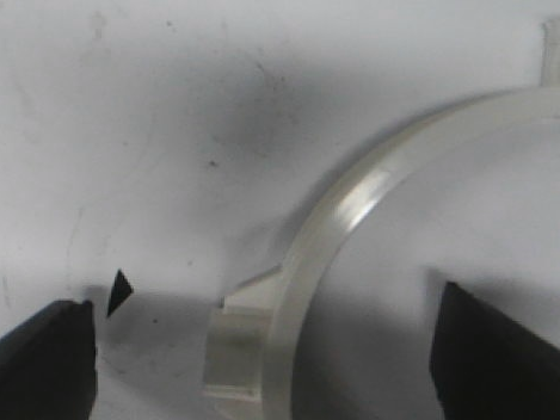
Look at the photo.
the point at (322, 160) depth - 12.8 centimeters
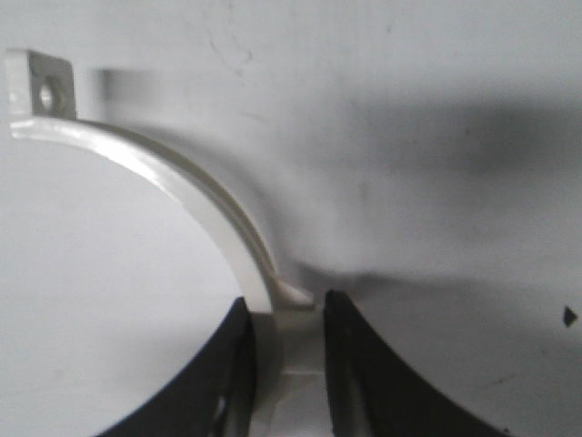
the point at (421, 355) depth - 14.0 centimeters
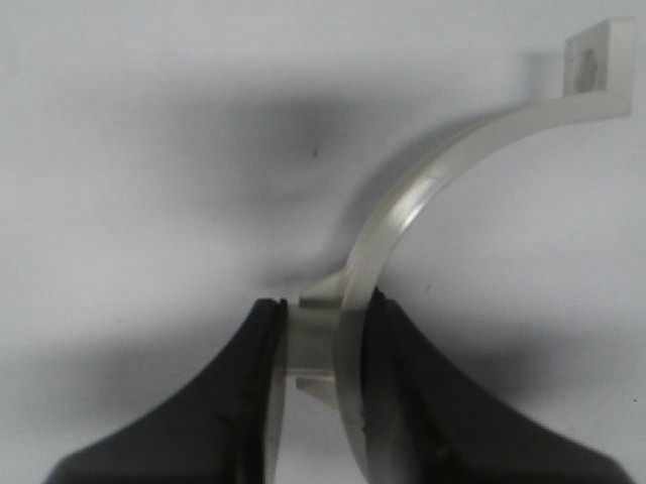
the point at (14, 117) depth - 13.0 centimeters
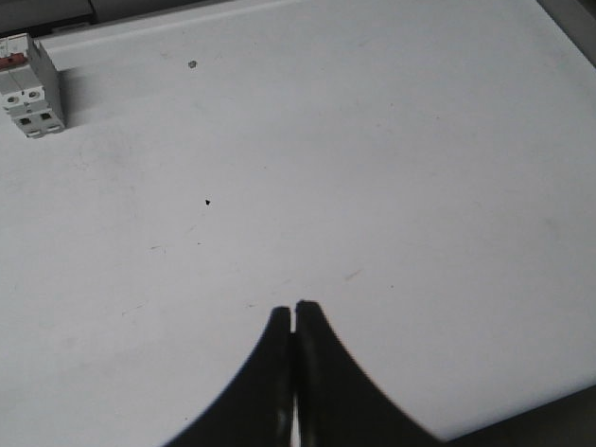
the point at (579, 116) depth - 44.2 centimeters
